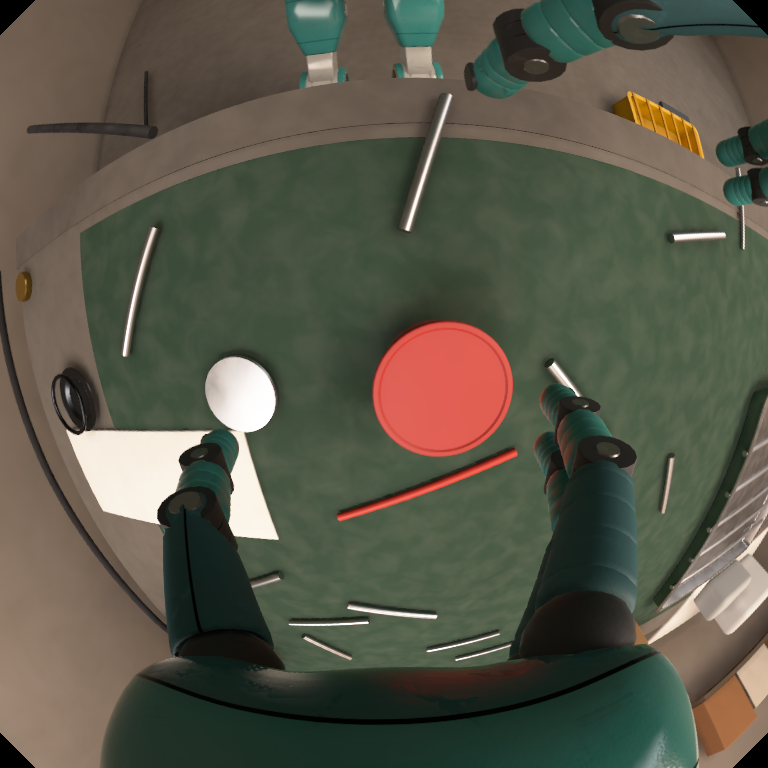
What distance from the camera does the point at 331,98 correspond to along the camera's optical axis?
248 millimetres

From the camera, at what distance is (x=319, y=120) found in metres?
0.258

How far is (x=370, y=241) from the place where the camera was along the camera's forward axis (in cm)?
30.6

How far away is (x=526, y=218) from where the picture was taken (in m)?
0.294

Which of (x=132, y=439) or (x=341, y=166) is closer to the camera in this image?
(x=341, y=166)

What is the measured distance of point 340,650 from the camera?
1.903 ft

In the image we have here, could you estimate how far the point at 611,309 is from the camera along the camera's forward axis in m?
0.324

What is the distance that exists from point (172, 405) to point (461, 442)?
379mm

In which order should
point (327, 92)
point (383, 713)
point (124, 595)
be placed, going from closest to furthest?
point (383, 713), point (327, 92), point (124, 595)

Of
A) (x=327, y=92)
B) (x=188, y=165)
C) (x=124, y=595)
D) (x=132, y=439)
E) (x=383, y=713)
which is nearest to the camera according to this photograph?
(x=383, y=713)

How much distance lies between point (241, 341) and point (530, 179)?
38.9 centimetres

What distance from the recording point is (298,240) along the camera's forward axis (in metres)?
0.305

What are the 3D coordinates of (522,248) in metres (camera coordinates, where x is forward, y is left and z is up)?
(0.305, -0.156, 0.152)

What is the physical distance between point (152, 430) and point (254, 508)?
198 mm

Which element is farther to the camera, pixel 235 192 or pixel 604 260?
pixel 604 260

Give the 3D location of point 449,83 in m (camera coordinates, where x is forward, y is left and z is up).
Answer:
(0.239, -0.076, 0.351)

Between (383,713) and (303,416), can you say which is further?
(303,416)

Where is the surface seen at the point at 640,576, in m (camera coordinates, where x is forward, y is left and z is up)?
(0.532, -0.702, -0.527)

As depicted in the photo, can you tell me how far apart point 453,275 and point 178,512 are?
12.62 inches

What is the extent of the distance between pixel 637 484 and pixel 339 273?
0.600 meters

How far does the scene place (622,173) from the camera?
0.859ft

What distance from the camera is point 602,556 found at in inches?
1.43

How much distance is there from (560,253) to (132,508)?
2.658 ft
